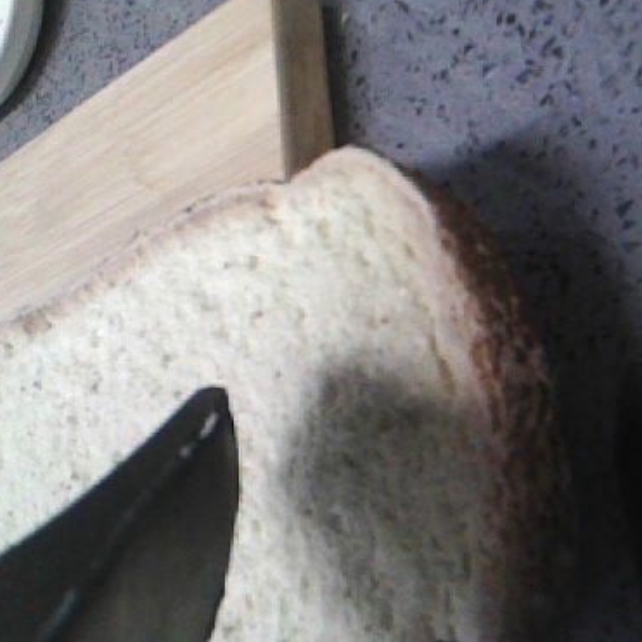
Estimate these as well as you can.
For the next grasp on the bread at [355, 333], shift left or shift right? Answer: left
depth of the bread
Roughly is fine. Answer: roughly 13 centimeters
